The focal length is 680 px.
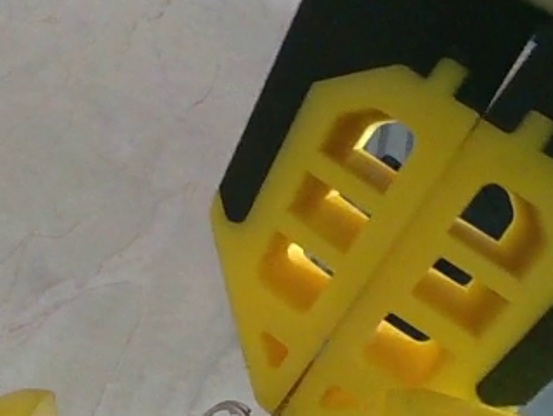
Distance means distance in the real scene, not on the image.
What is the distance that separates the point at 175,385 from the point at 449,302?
27.2 cm

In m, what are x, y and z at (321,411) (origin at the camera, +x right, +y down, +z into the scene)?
(0.007, 0.031, 0.106)

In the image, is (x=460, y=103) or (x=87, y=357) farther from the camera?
(x=87, y=357)

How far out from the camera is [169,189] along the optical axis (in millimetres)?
403

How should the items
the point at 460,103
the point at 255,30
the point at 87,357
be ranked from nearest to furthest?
the point at 460,103
the point at 87,357
the point at 255,30

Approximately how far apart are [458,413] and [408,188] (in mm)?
28

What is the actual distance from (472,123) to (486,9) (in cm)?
1.3

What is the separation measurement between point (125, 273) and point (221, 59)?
0.672 feet

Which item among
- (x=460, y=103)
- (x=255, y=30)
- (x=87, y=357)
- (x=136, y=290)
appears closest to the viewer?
(x=460, y=103)

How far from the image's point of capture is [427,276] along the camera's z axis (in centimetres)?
9.4

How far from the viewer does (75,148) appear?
37.2 centimetres

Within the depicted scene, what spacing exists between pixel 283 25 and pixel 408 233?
1.686 feet

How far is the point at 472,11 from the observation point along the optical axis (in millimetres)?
77

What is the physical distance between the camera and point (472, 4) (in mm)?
77

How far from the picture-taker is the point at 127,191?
1.249 feet

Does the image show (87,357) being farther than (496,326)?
Yes

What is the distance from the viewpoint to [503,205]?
0.305 ft

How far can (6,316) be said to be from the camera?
0.302 metres

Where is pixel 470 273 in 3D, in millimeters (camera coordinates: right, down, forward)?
(24, 8, 88)

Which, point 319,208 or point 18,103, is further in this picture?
point 18,103

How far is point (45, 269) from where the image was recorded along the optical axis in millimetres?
325

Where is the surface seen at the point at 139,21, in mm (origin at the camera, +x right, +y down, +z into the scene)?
(-95, -129, 458)
